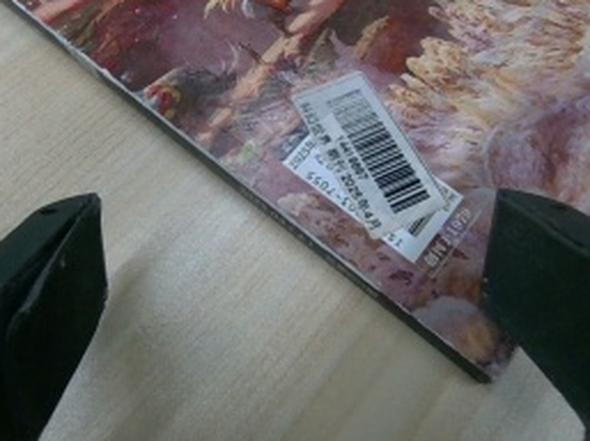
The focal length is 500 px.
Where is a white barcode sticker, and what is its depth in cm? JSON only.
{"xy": [389, 184], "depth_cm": 11.3}
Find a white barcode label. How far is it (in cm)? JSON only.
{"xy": [407, 240], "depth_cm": 10.8}
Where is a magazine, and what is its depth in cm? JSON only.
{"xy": [398, 60], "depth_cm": 12.6}
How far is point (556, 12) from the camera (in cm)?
13.5
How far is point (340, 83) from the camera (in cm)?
12.3
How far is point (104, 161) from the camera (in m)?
0.124
